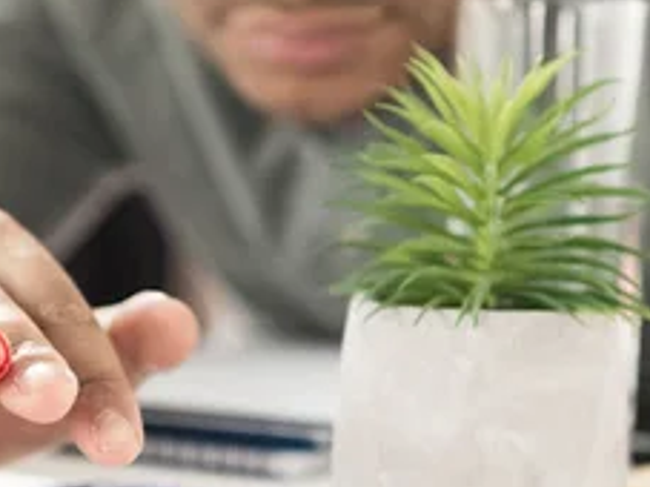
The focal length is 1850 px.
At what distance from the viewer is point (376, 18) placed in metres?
1.02

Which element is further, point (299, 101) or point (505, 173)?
point (299, 101)

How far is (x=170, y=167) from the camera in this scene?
1.35m

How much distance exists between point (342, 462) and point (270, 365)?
50 cm

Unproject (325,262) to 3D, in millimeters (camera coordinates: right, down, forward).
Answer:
(0, 13, 1273)

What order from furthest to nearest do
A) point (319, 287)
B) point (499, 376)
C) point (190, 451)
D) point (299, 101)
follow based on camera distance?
point (319, 287) > point (299, 101) > point (190, 451) > point (499, 376)

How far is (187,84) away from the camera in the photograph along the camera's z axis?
4.22 ft

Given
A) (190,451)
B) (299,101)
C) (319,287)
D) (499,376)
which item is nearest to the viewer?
(499,376)

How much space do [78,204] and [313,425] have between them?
1.85 feet

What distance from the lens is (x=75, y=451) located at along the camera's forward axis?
2.79ft

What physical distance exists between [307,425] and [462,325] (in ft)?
0.80

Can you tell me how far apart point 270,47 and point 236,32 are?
0.09 ft

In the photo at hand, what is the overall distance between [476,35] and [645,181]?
351mm

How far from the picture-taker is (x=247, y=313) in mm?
1456

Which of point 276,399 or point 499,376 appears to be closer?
point 499,376

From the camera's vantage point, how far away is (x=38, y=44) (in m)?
1.33

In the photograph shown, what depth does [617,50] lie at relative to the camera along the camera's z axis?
2.72 ft

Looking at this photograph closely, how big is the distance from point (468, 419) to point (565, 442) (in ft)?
0.11

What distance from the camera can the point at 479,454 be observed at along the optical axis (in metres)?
0.62

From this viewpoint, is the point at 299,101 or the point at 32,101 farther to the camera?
the point at 32,101

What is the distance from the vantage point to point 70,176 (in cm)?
136

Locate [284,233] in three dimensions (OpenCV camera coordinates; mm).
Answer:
(-28, -7, 1295)

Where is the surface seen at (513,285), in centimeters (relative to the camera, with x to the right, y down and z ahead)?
(6, 1, 63)
